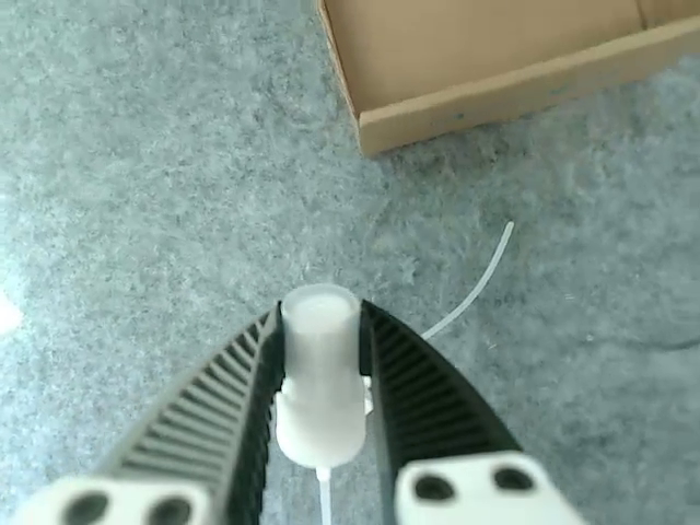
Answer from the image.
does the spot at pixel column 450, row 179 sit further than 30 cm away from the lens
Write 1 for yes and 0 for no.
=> 0
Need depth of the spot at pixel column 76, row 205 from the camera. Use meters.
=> Its depth is about 0.264 m.
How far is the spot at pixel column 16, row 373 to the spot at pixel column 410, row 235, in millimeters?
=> They're about 218 mm apart.
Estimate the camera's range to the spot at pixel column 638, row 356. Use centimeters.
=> The depth is 22.9 cm.
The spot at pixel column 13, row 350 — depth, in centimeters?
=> Approximately 26.2 cm.
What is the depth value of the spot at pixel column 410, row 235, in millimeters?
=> The camera is 238 mm from the spot at pixel column 410, row 235.
